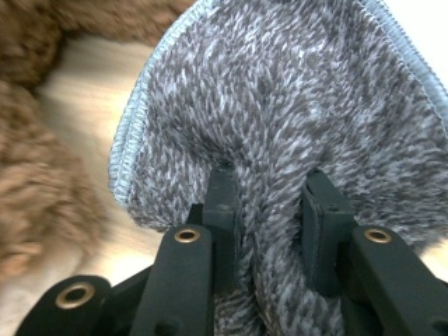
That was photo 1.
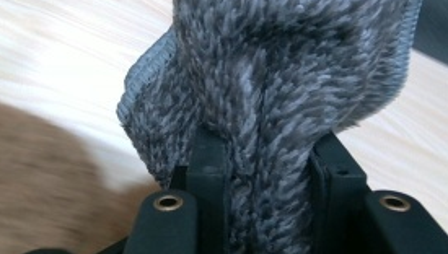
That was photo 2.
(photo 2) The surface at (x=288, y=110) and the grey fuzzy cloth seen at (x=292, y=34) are 1.8 cm apart.
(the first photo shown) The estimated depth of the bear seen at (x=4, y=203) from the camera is 9.2 cm.
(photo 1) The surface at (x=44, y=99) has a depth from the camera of 15.3 cm.
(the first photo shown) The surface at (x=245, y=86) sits 9.2 cm from the camera.
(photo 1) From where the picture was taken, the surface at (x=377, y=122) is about 9.1 cm away.
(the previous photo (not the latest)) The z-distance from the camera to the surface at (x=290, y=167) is 8.8 cm.
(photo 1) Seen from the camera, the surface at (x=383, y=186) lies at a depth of 9.1 cm.
